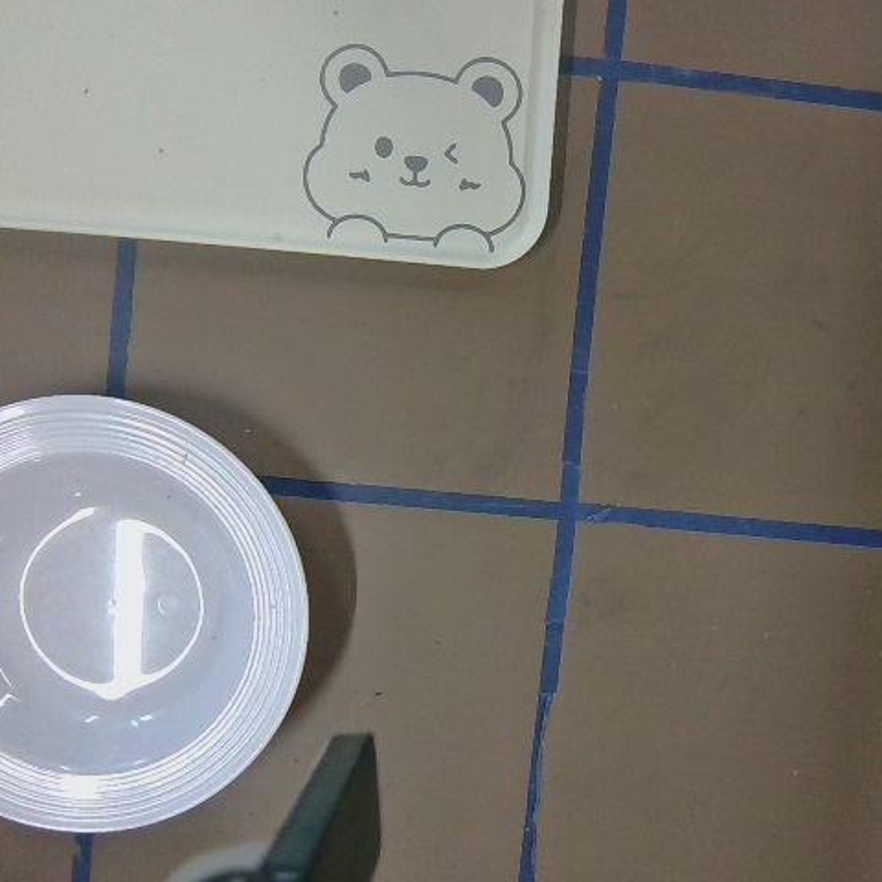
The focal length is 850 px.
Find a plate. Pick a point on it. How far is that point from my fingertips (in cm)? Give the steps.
Where the fingertips would meet: at (630, 748), depth ≈ 16.0 cm
Plate: at (142, 614), depth ≈ 45.7 cm
Ahead = object depth − fingertip depth = 45.7 − 16.0 = 29.7 cm
Right of the fingertips ≈ -24.0 cm
Down from the fingertips ≈ 3.5 cm
Straight-line distance = √(ahead² + right² + down²) = √(29.7² + (-24.0)² + 3.5²) = 38.3 cm
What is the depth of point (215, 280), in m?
0.453
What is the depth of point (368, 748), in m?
0.143
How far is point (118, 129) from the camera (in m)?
0.442
